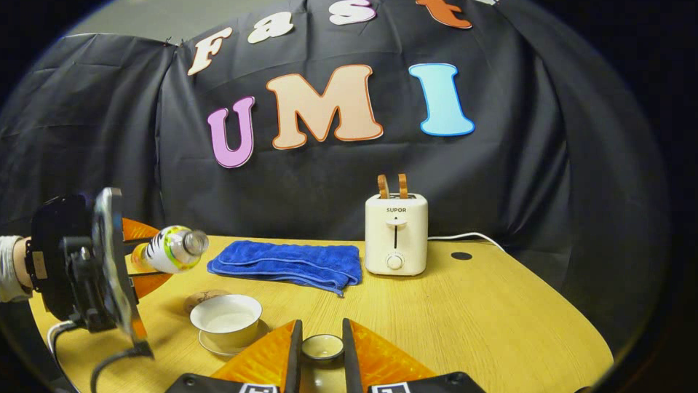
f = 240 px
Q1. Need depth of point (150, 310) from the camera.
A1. 10.1 inches

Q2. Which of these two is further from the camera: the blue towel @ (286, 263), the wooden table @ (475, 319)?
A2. the blue towel

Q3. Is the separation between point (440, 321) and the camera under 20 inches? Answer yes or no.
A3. yes

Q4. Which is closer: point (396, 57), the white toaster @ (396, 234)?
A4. the white toaster @ (396, 234)

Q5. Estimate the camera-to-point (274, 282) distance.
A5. 16.9 inches

